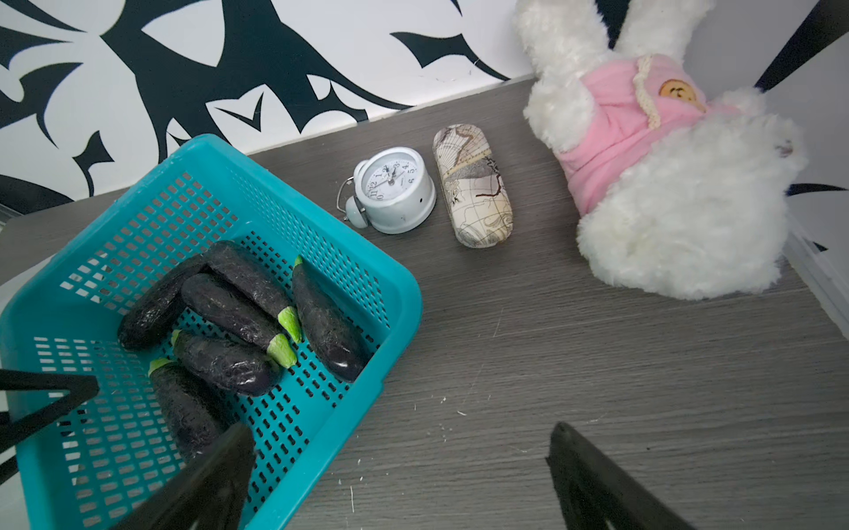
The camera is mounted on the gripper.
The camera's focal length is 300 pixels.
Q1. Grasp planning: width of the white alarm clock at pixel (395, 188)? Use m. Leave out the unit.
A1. 0.097

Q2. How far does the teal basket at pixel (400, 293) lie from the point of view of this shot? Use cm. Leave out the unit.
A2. 20.0

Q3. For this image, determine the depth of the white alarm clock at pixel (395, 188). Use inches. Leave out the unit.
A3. 12.8

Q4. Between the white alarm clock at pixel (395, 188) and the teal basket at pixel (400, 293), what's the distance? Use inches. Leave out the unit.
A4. 6.2

